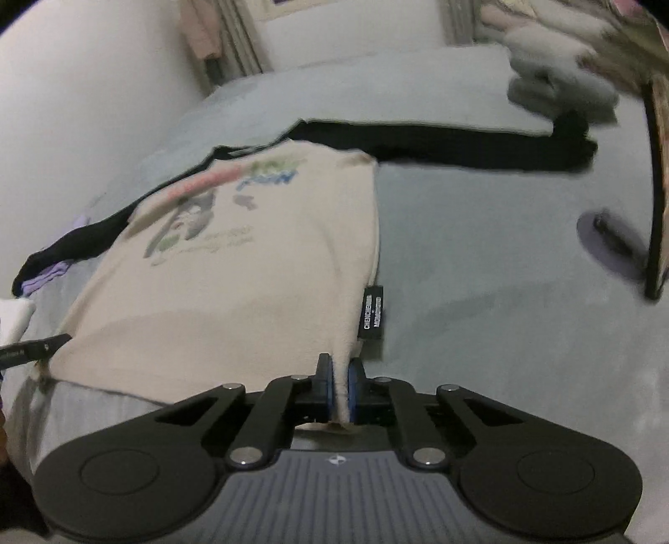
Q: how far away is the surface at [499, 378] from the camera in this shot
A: 15.0 centimeters
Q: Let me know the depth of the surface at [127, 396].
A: 18.3 centimeters
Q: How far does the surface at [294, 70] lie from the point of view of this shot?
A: 117.6 centimeters
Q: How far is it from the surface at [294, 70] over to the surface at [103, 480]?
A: 156.1 centimeters
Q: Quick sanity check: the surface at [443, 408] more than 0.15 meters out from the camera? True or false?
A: False
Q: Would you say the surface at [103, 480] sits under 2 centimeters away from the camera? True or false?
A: False
